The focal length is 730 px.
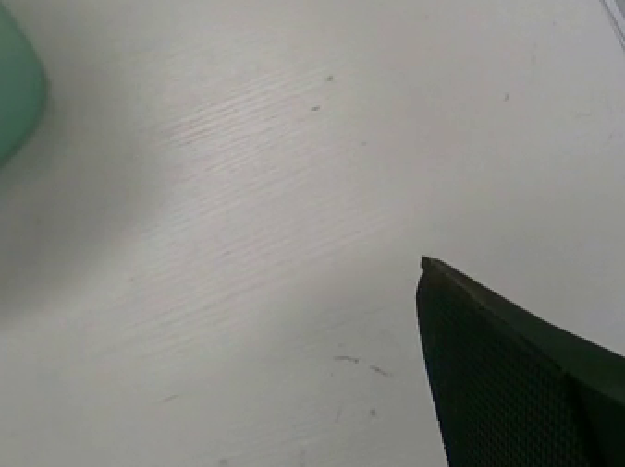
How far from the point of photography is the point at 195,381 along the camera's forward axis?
466mm

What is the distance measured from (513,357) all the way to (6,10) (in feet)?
1.586

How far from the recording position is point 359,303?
46.4cm

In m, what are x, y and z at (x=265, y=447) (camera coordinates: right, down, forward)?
(-0.031, 0.135, 0.462)

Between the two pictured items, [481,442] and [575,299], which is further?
[575,299]

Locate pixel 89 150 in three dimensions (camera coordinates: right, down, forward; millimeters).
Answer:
(-151, -56, 477)

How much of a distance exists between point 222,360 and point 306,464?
0.082 metres

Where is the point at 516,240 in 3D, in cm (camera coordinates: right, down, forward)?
(12.4, 0.4, 46.3)

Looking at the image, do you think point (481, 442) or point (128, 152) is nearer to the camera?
point (481, 442)

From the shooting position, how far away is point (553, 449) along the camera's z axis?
9.3cm

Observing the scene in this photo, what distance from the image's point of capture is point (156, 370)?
0.468 metres

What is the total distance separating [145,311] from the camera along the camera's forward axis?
470mm

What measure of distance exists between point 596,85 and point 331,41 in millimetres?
167

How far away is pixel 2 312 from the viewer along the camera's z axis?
47.4 cm

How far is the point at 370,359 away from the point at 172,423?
5.24 inches

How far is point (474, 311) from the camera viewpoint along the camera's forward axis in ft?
0.395

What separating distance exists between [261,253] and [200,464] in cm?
14.0

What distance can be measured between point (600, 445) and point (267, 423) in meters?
0.398

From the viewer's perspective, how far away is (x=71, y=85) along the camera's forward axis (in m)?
0.480

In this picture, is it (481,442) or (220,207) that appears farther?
(220,207)

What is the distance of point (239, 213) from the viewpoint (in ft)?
1.543
